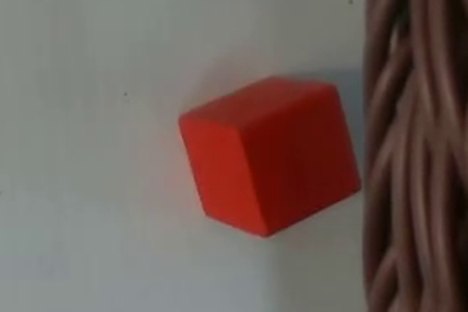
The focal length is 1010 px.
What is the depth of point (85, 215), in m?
0.25
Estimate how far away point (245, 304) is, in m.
0.27
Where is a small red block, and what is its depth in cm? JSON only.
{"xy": [268, 149], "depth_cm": 23.5}
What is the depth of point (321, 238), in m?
0.28
